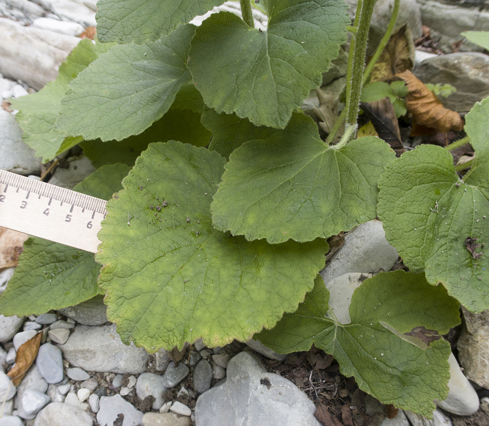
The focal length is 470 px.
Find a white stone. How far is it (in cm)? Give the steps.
Pixel: (361, 252)
Edge pixels: (321, 274), (385, 239)
Size in the image = √((385 - 321)² + (274 - 239)²) = 73 px
Actual size ≈ 3.8 cm
Depth = focal length · actual size / size in the image = 470 · 3.8 / 73 = 24.5 cm
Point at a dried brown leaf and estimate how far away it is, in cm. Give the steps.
Pixel: (428, 107)
Edge pixels: (396, 74), (456, 130)
Size in the image = √((456 - 396)² + (130 - 74)²) = 82 px
Actual size ≈ 5.1 cm
Depth = focal length · actual size / size in the image = 470 · 5.1 / 82 = 29.2 cm
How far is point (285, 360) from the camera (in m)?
0.226
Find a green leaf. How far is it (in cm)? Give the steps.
Pixel: (191, 258)
Edge pixels: (111, 200), (275, 321)
Size in the image = √((275 - 111)² + (321 - 200)²) = 204 px
Actual size ≈ 8.7 cm
Depth = focal length · actual size / size in the image = 470 · 8.7 / 204 = 20.0 cm
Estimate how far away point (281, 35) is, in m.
0.189
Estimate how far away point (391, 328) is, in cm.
20.6
